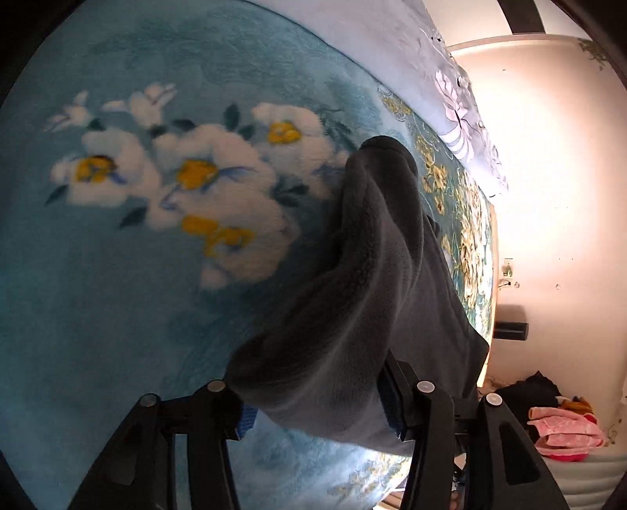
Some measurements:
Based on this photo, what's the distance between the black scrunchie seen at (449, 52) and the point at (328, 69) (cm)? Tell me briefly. I can't spot any black scrunchie.
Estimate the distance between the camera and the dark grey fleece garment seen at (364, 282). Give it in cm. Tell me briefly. The depth is 8.9 centimeters.
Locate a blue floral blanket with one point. (118, 275)
